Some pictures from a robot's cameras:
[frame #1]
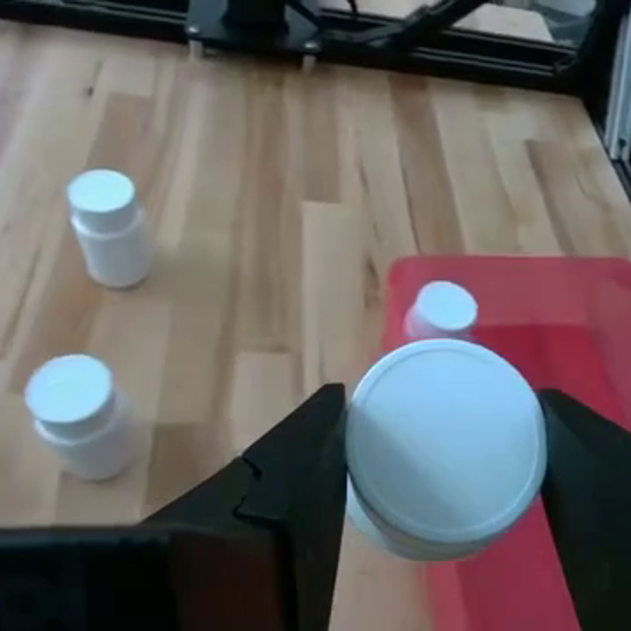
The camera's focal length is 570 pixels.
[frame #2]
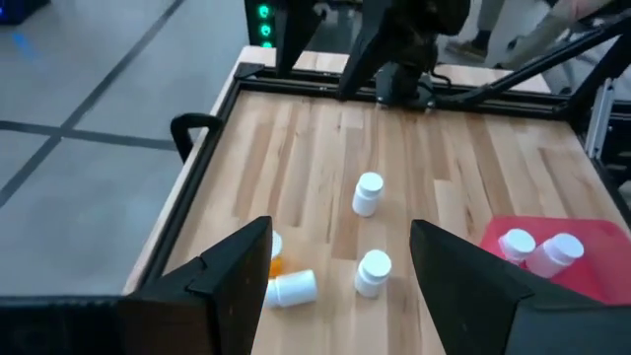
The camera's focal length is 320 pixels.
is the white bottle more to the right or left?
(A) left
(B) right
B
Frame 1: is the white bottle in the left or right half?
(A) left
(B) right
A
